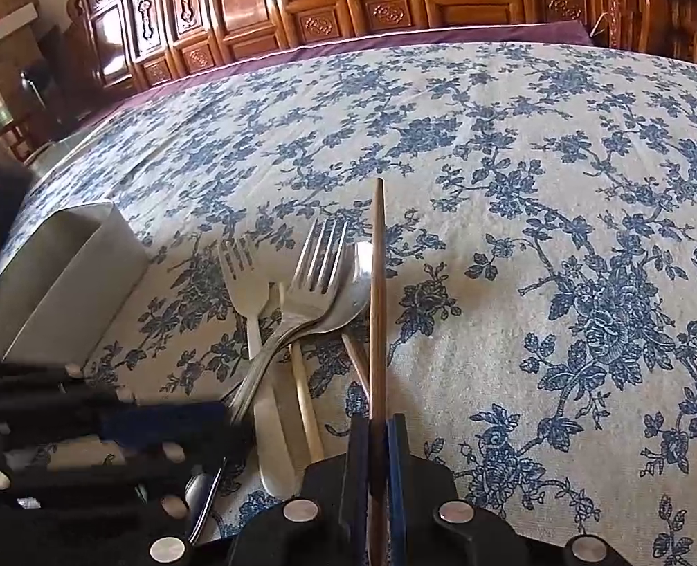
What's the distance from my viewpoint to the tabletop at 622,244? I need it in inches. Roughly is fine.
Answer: 8
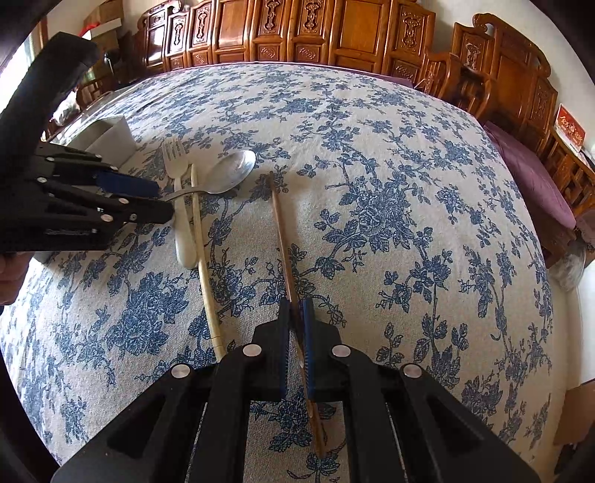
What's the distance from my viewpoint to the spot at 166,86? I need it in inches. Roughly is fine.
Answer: 16
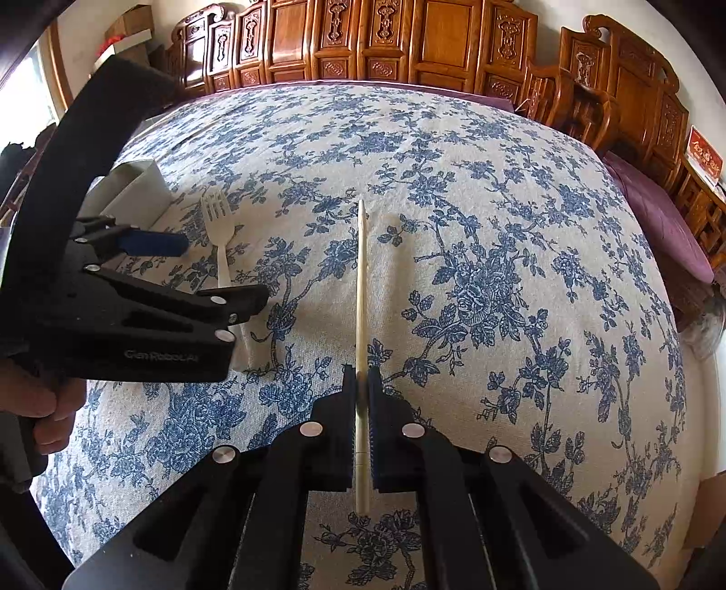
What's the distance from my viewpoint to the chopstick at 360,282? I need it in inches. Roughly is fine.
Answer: 6
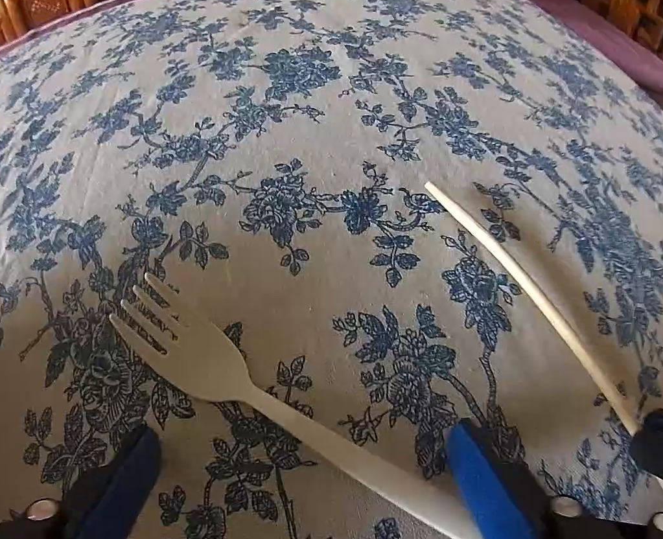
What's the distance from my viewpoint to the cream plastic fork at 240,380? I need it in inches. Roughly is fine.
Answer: 5
